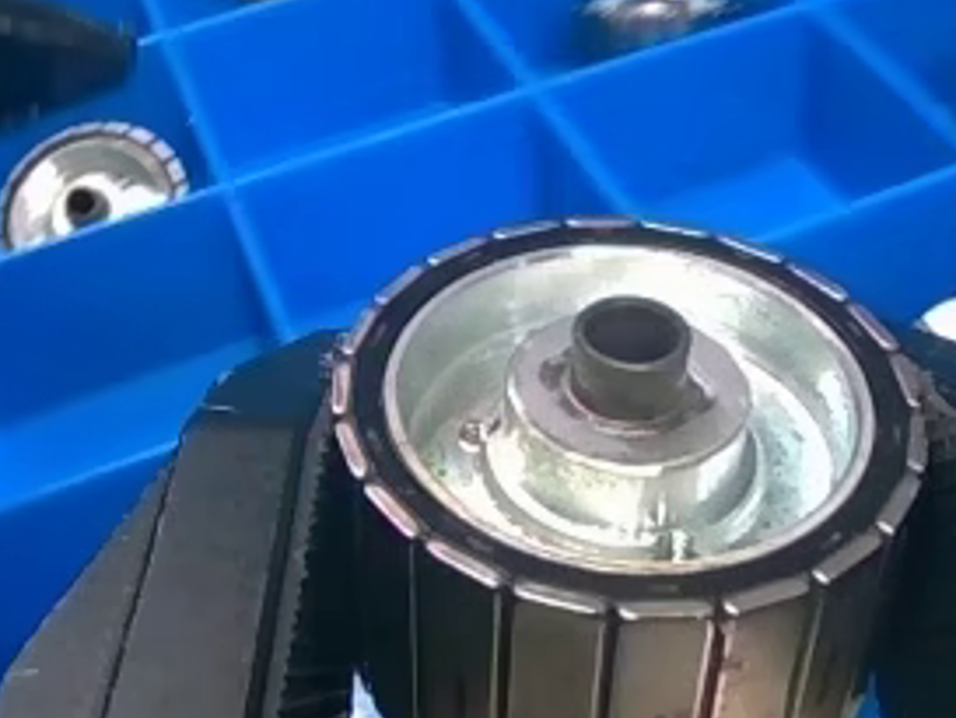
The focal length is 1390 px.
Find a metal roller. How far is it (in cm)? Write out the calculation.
Position in the image: (635, 443)
Edge pixels: (362, 528), (898, 528)
Apparent size = 898 − 362 = 536 px
Real size ≈ 2.9 cm
Depth = focal length × real size ÷ apparent size = 1390 × 2.9 ÷ 536 = 7.5 cm
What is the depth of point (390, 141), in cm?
25.3
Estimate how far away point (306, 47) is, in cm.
29.5
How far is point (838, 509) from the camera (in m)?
0.076
